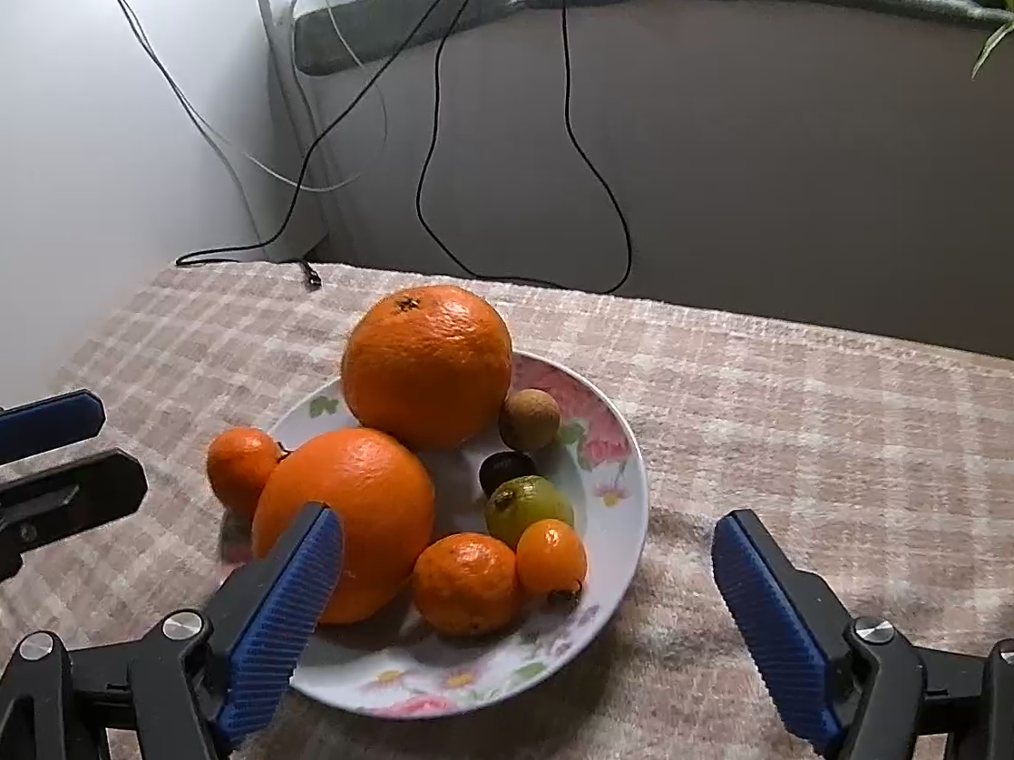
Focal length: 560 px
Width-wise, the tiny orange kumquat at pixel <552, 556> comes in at 0.024 m.
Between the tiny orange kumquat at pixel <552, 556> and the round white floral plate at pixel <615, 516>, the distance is 0.034 m.
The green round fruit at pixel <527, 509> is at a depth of 0.200 m.
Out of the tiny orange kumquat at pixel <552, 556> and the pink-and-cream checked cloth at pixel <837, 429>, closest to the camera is the tiny orange kumquat.
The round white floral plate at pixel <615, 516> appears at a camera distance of 0.201 m.
